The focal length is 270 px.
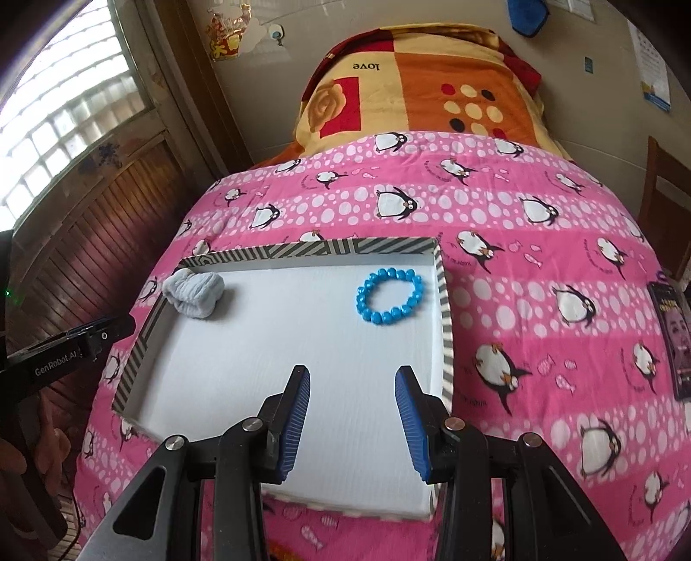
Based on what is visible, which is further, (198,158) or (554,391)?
(198,158)

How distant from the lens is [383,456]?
169 millimetres

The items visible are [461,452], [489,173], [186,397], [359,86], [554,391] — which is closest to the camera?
[461,452]

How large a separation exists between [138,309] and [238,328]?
221 mm

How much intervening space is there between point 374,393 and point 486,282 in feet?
0.50

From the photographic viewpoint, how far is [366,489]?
6.16 inches

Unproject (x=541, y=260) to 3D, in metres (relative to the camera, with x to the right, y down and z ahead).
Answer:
(0.212, -0.051, 0.233)

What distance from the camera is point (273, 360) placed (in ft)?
0.77

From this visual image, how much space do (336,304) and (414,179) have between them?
21.0cm

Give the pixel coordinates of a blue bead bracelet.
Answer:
[391,298]

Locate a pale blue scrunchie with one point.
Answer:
(194, 296)

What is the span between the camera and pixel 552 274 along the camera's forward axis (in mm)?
220

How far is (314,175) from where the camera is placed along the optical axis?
394 millimetres

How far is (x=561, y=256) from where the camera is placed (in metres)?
0.23

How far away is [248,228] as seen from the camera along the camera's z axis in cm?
37.5

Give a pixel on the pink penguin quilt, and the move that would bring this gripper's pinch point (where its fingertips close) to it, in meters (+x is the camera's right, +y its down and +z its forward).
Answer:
(518, 207), offset (0.215, -0.161, 0.141)

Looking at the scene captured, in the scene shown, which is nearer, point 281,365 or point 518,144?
point 281,365

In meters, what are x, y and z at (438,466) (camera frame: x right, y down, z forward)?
(0.025, 0.045, 0.061)

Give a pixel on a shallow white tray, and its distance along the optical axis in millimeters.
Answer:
(447,319), 185 millimeters

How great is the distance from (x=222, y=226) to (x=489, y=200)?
39.9cm

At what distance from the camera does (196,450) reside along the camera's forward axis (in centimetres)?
6.3
